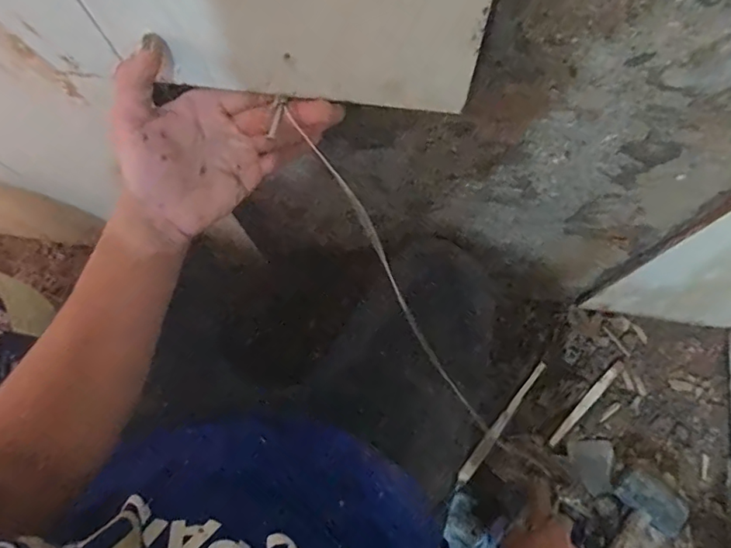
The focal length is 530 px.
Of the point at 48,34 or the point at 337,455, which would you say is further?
the point at 337,455

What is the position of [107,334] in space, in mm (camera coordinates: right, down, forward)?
(-201, 47, 412)

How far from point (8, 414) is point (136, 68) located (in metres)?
0.261

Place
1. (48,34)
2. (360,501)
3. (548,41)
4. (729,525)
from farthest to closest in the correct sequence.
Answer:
(729,525)
(360,501)
(48,34)
(548,41)

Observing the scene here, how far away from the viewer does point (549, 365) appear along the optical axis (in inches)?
32.72

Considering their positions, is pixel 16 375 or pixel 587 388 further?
pixel 587 388

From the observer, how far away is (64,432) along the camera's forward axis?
39.9 cm

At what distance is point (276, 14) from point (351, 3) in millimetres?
48

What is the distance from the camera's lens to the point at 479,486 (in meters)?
0.774

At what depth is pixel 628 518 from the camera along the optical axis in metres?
0.733

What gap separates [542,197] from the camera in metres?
0.534

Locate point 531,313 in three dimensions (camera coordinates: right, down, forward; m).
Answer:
(0.271, 0.065, 0.866)

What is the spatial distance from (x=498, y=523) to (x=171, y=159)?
640 millimetres

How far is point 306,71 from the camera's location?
360mm

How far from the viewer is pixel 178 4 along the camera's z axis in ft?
1.047

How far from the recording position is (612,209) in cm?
54.0

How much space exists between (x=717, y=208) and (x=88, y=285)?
0.554 metres

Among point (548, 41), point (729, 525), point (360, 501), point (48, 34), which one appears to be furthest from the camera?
point (729, 525)

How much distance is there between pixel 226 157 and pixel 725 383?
82.3 centimetres

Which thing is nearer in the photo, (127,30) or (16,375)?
(127,30)

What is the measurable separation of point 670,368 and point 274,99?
761 mm

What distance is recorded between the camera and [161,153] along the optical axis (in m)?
0.378

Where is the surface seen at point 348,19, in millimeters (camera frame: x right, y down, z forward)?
(-10, -149, 310)
